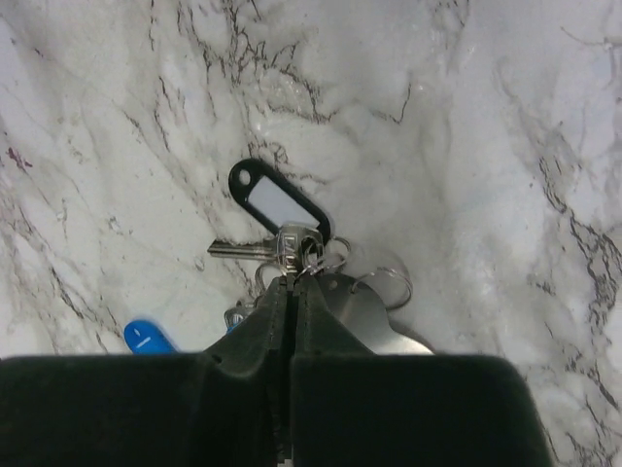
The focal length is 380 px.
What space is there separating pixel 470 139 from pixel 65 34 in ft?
0.56

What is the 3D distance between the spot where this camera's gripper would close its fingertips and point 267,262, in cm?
2.3

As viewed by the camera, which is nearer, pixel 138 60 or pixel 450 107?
pixel 450 107

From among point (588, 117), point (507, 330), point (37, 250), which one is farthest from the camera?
point (37, 250)

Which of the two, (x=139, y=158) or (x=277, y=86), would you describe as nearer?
(x=277, y=86)

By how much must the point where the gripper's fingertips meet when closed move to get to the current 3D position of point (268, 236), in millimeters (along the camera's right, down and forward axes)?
(-13, -19, 13)

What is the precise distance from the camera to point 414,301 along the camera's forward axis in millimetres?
156

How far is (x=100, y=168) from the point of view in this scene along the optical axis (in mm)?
172

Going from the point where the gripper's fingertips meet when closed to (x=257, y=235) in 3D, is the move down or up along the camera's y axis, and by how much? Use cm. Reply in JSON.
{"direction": "up", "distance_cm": 2.0}

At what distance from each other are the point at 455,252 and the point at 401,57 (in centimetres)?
7.4

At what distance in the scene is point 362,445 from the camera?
0.093 feet

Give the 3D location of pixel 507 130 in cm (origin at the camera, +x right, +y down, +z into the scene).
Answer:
(6.8, -3.7, 13.2)

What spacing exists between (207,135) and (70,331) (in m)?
0.14

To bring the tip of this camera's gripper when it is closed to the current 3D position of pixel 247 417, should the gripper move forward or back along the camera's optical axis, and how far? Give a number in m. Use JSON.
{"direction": "back", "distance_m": 0.098}

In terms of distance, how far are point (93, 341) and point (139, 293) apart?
0.148 ft

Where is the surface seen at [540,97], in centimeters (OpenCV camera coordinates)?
(7.7, -4.7, 12.7)

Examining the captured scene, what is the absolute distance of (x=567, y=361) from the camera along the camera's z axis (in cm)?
14.9

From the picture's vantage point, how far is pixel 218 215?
0.17m

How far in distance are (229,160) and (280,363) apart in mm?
106

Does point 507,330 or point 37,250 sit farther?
point 37,250

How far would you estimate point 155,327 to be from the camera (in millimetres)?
189

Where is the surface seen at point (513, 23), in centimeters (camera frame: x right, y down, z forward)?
(6.6, -7.0, 12.4)

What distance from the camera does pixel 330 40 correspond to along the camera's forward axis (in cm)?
13.7

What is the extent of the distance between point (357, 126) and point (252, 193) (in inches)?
1.97

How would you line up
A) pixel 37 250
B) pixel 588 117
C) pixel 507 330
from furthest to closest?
pixel 37 250 > pixel 507 330 > pixel 588 117

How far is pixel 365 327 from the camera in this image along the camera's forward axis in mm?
158

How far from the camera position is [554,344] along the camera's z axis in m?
0.15
